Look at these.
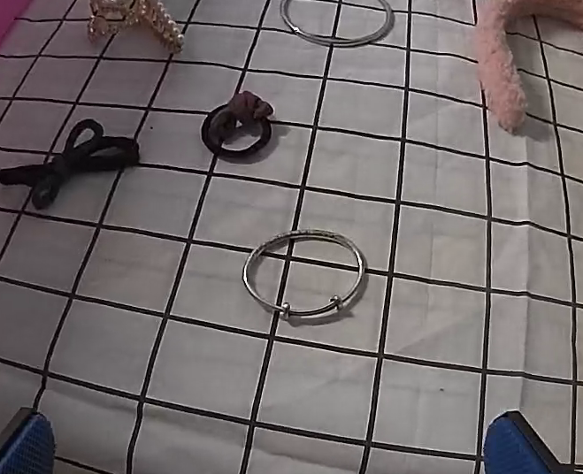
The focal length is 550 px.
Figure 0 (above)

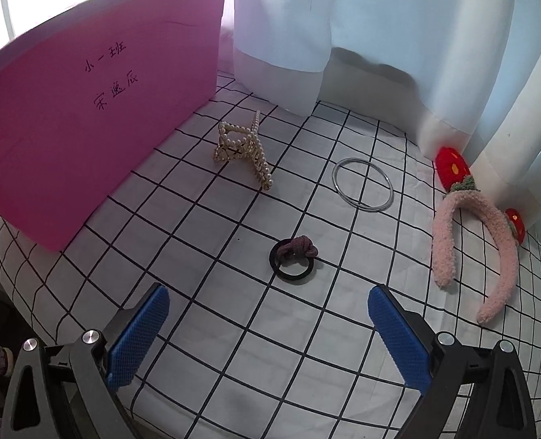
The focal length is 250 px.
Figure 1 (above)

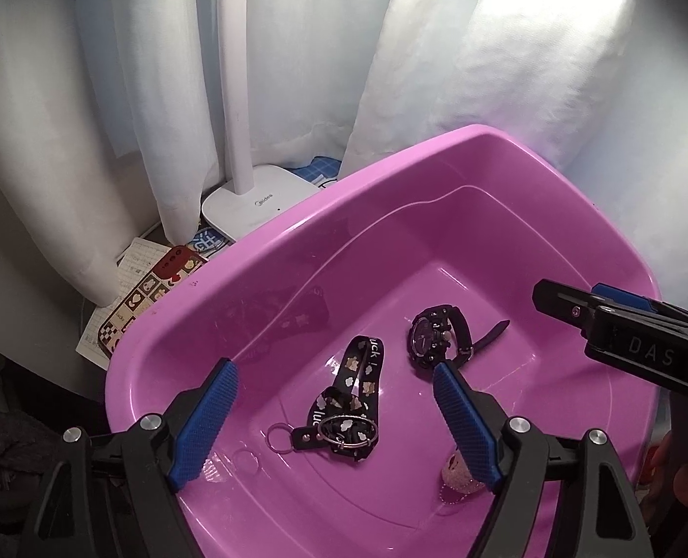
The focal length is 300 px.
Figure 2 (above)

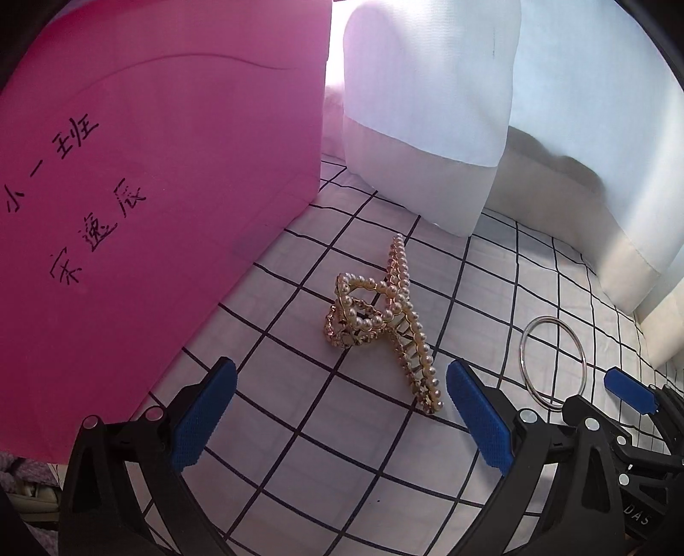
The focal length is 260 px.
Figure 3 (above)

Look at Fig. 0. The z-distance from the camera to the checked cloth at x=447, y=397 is 0.219 meters.
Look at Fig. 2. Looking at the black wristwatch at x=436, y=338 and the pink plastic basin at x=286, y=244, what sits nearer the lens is the pink plastic basin.
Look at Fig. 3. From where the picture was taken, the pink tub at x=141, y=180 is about 0.068 meters away.
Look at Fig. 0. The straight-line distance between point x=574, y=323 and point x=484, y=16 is 0.196 meters.
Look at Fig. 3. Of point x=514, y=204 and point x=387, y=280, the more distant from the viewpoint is point x=514, y=204.
